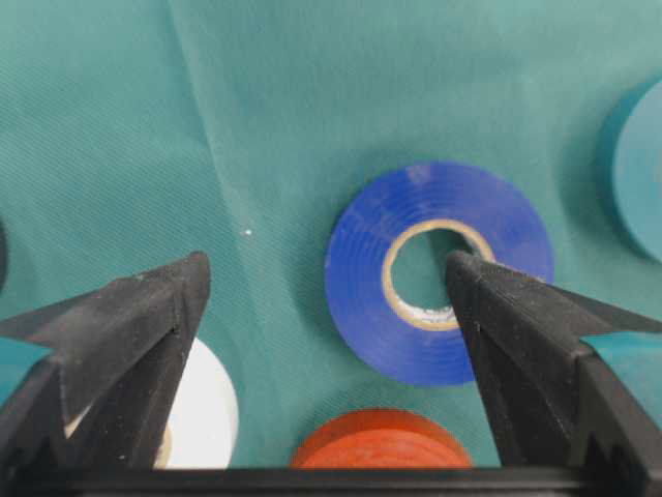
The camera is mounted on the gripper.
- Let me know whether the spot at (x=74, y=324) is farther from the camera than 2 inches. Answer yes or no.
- Yes.
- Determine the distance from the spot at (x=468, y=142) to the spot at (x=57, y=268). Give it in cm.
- 15.2 centimetres.
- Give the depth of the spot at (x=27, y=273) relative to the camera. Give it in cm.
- 23.5 centimetres.
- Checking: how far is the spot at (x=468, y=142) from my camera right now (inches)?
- 9.0 inches.
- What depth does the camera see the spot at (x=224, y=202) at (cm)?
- 23.1 centimetres.
